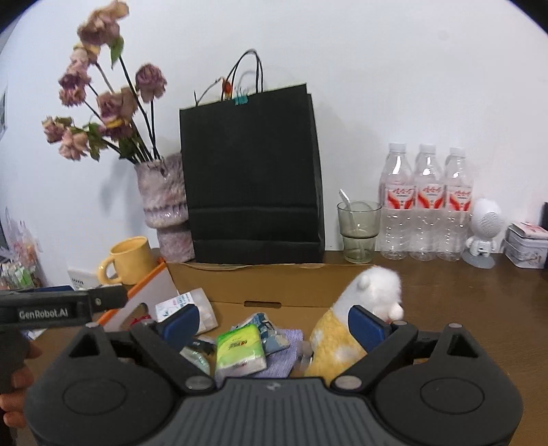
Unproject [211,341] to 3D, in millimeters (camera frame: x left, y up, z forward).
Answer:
(84, -125, 316)

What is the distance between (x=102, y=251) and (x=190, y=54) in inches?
30.39

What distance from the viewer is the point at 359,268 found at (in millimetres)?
333

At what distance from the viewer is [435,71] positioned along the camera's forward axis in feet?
1.11

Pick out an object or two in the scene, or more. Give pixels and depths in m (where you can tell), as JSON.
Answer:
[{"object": "glass", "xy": [358, 226]}, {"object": "tin", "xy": [527, 245]}, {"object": "open cardboard box", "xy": [274, 285], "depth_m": 0.373}, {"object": "white figurine", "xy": [485, 230], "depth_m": 0.377}, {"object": "purple cloth", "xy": [284, 357], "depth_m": 0.271}, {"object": "green tissue pack", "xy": [240, 350], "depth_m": 0.245}]

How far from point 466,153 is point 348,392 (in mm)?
552

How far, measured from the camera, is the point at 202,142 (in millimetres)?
431

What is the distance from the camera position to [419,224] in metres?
0.44

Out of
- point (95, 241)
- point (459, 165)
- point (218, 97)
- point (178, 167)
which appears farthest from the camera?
point (95, 241)

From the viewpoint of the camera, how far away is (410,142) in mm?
422

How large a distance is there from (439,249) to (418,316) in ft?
0.69

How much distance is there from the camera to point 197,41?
1.427ft

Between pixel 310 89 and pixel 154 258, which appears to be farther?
pixel 154 258

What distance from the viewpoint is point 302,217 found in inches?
16.81

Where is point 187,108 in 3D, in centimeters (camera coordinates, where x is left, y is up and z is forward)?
(16.6, 26.4, 41.3)

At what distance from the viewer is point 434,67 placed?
334 millimetres

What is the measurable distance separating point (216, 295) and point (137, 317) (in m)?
0.13

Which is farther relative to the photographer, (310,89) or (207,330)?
(310,89)
